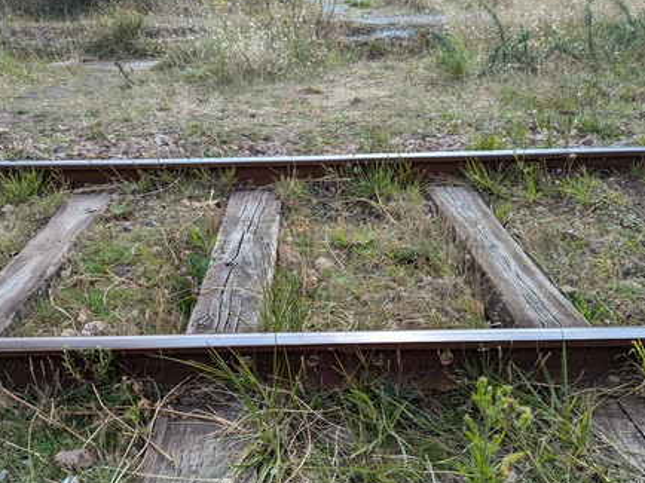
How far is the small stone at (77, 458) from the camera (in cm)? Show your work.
Opposite edges: (55, 462), (94, 457)
True span ≈ 12.4 cm
Span in pixels = √((94 - 55)² + (462 - 457)²) = 39 px
Focal length ≈ 650 px
Distance = focal length × true span / span in pixels = 650 × 12.4 / 39 = 206.7 cm
